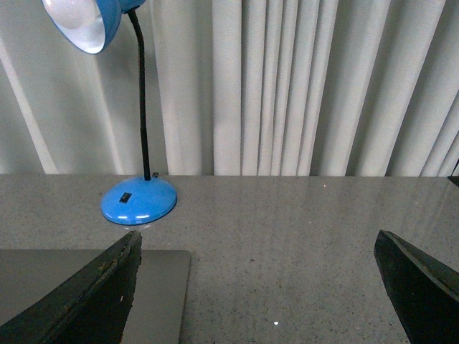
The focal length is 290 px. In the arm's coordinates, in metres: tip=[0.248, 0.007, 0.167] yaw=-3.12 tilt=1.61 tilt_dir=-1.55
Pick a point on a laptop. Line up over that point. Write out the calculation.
Laptop: at (163, 287)
Where the gripper would land: below the image
Gap right in the image ~ -0.100 m
Gap up in the image ~ 0.183 m
Image right, in the arm's axes = (cos(yaw), sin(yaw)) = (cos(-3.12), sin(-3.12)) = (-1.000, -0.022)
Image up, in the arm's axes = (-sin(yaw), cos(yaw)) = (0.022, -1.000)
Move = gap right * image right + gap up * image up = -0.100 * (-1.000, -0.022) + 0.183 * (0.022, -1.000) = (0.104, -0.181) m
Target = tip + move = (0.248, 0.007) + (0.104, -0.181) = (0.352, -0.174) m
Length of the move = sqrt(0.104**2 + (-0.181)**2) = 0.209 m
Lined up before the move (within 0.02 m)? 0.209 >= 0.02, so no
